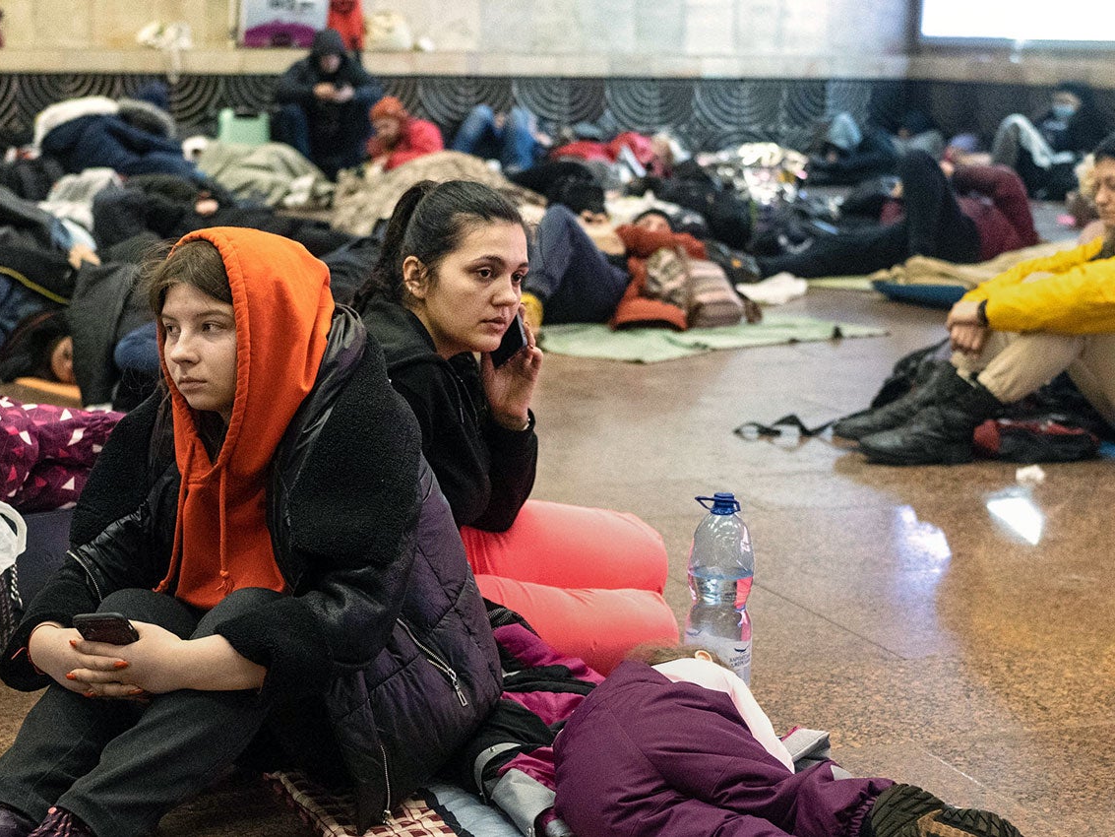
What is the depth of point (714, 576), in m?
3.455
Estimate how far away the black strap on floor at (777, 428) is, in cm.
623.4
